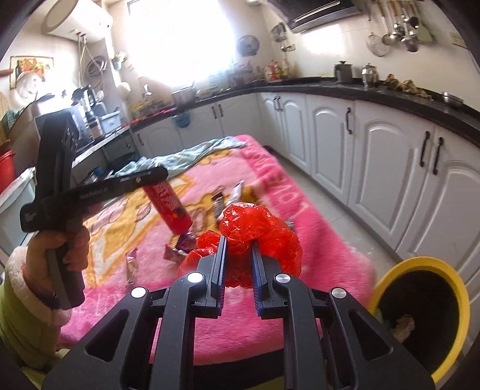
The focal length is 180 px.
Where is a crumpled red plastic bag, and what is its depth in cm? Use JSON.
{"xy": [261, 237], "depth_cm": 11.6}
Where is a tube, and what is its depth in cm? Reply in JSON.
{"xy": [168, 207], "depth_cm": 21.2}
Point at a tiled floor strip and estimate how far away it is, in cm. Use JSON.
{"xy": [324, 195], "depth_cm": 118.8}
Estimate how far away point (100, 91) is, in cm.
111.7
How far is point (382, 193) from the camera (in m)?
0.630
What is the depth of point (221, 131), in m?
1.726
